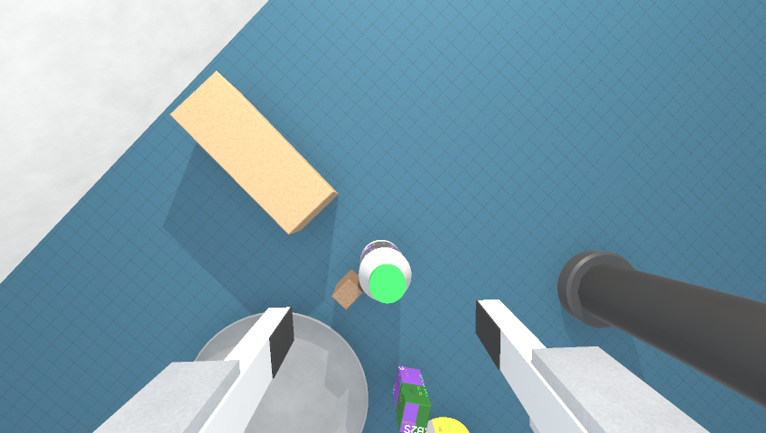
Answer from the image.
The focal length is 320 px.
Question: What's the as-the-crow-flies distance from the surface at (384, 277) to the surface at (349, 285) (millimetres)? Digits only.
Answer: 74

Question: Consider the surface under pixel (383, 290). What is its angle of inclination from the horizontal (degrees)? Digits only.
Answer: 0

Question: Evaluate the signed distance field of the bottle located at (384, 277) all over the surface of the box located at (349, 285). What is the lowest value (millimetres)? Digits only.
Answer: 7

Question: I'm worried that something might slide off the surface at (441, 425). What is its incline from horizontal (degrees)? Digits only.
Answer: 90

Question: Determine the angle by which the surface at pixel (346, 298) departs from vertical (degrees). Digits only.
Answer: 90

